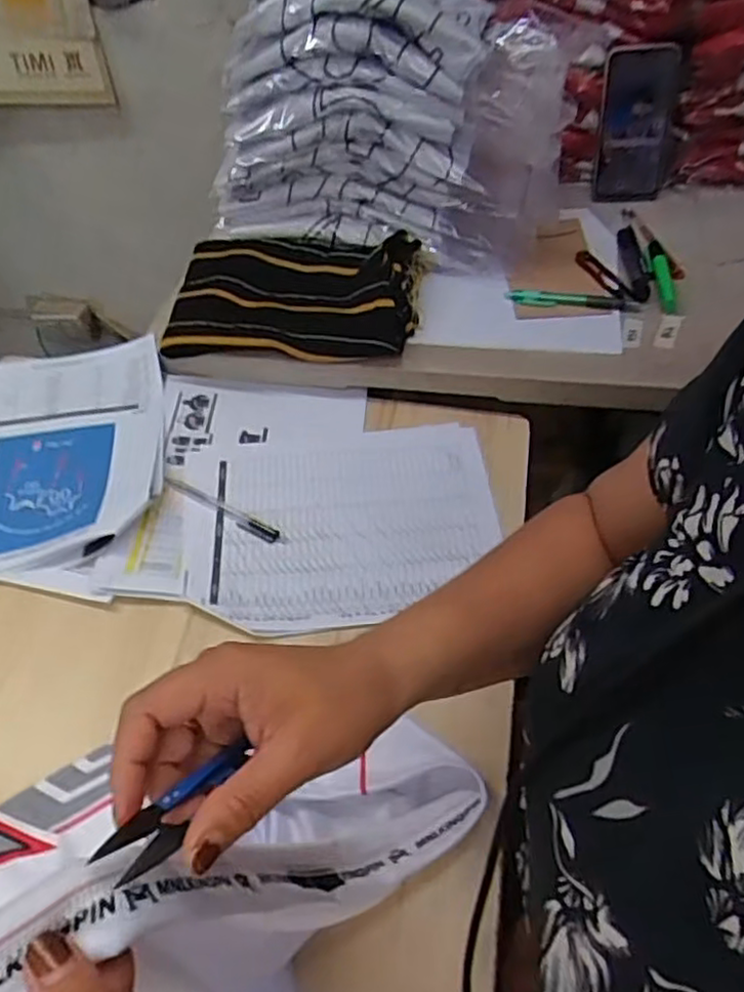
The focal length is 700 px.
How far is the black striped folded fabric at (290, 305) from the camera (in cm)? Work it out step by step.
Edges: (172, 305), (417, 297)
Real span parallel to the image plane ≈ 26.8 cm
Span in the image = sqrt((417 - 172)^2 + (305 - 297)^2) = 245 px
Depth = focal length * real span / span in the image = 700 * 26.8 / 245 = 76.6 cm
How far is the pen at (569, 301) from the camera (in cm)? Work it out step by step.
Edges: (507, 297), (631, 305)
Real span parallel to the image plane ≈ 13.6 cm
Span in the image = sqrt((631 - 507)^2 + (305 - 297)^2) = 124 px
Depth = focal length * real span / span in the image = 700 * 13.6 / 124 = 76.8 cm
